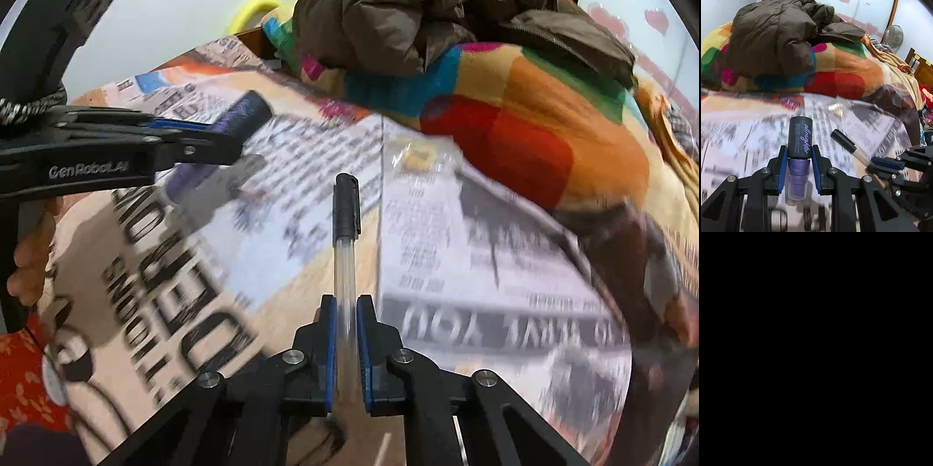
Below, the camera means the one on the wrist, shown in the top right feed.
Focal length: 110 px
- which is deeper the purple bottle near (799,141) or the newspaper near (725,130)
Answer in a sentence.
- The newspaper sits farther back.
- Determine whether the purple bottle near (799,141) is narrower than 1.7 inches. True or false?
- true
